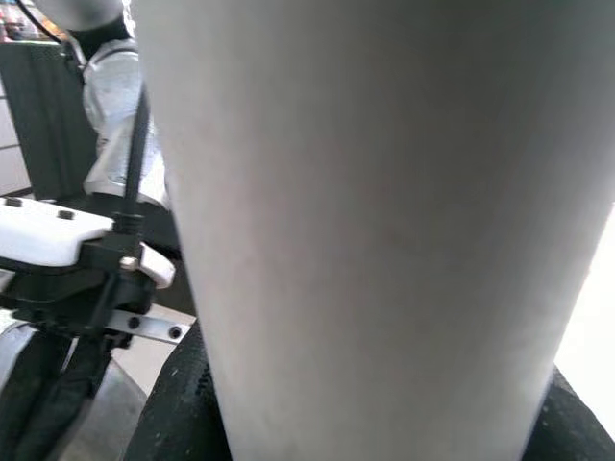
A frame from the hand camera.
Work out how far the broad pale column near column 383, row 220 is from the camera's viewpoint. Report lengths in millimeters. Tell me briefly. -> 45 millimeters, roughly.
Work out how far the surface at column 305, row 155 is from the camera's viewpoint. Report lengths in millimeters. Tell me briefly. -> 43 millimeters, roughly.
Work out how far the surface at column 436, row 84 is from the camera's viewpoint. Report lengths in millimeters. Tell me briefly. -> 40 millimeters, roughly.
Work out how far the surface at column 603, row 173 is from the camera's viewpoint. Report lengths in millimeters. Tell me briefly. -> 45 millimeters, roughly.
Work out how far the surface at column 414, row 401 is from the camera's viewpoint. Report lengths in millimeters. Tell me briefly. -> 55 millimeters, roughly.
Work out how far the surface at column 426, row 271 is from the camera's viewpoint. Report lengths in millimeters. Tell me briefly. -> 47 millimeters, roughly.
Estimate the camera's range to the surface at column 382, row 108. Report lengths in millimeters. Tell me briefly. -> Looks like 41 millimeters.
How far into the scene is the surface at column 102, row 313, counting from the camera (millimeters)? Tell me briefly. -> 176 millimeters.
